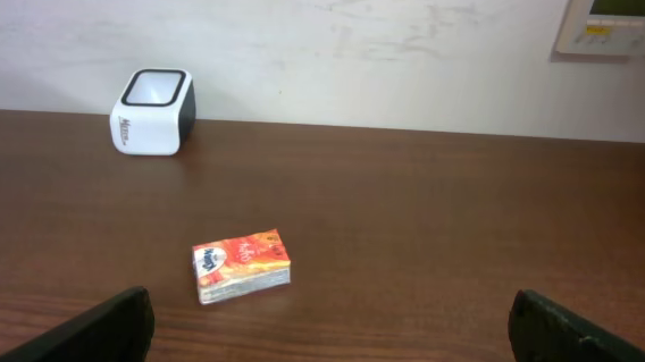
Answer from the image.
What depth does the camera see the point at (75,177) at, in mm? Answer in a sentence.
The range from the camera to the point at (75,177) is 456mm.
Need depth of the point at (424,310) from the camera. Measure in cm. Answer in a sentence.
The point at (424,310) sits 30.3cm from the camera.
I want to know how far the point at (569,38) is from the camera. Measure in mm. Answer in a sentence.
The range from the camera to the point at (569,38) is 552mm.
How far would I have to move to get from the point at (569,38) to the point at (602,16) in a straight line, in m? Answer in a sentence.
The point at (569,38) and the point at (602,16) sit about 0.050m from each other.
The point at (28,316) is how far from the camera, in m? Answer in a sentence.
The camera sees the point at (28,316) at a depth of 0.285m.
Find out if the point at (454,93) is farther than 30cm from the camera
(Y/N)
Y
